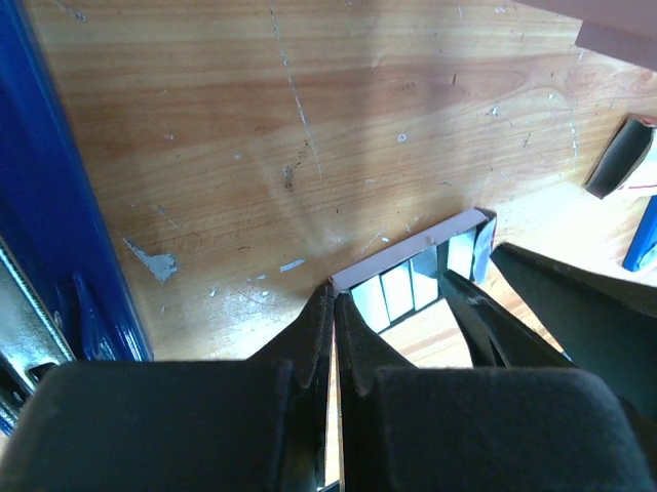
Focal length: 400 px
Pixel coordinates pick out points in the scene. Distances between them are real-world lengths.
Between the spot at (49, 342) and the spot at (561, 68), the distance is 17 centimeters.
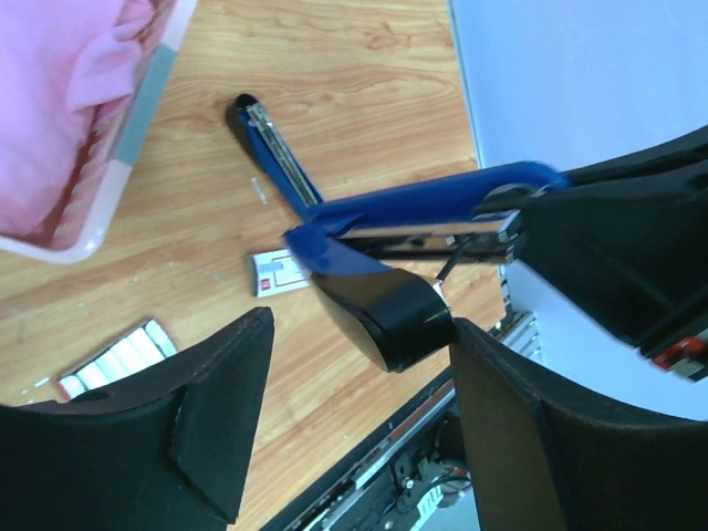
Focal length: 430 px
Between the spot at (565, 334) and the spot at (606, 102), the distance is 39 centimeters.
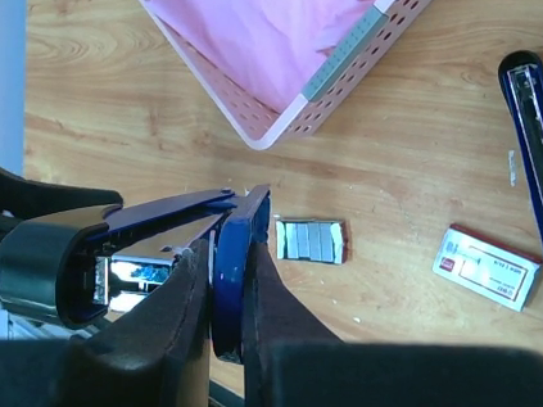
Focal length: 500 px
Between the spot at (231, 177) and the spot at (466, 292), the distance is 26 centimeters.
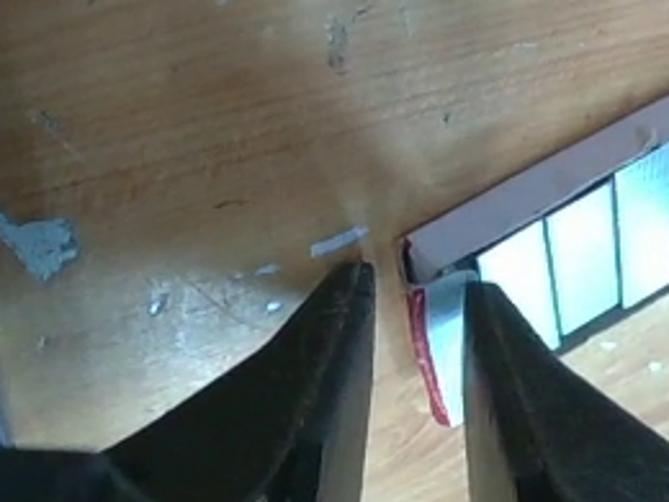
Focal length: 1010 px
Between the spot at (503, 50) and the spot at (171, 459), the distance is 8 centimeters.
